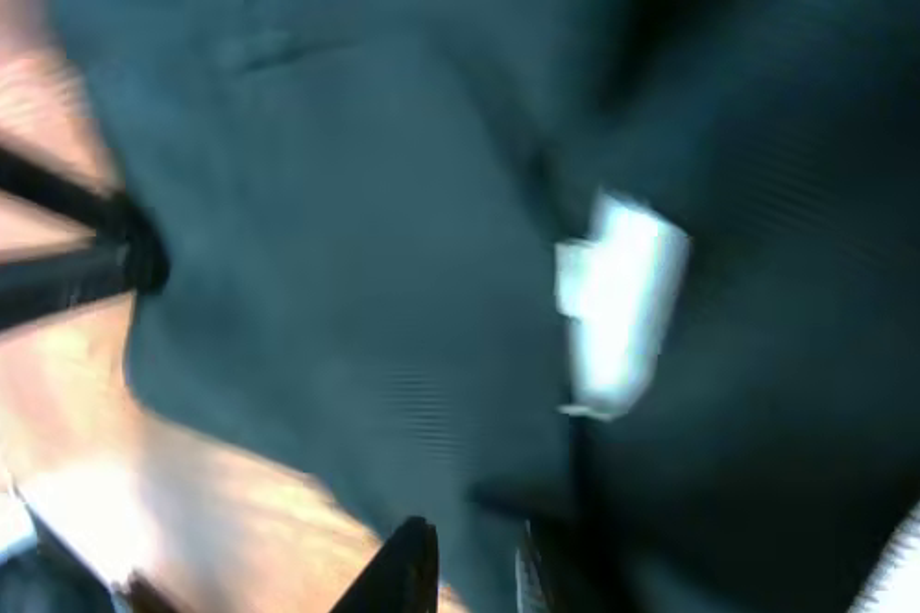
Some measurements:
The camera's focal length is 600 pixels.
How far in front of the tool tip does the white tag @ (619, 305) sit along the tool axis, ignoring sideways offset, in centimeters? 3.8
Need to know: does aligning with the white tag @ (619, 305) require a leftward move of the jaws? No.
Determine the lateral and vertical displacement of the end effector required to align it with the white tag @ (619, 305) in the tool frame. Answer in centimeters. right by 2.8 and up by 2.6
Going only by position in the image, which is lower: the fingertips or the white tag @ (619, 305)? The fingertips.
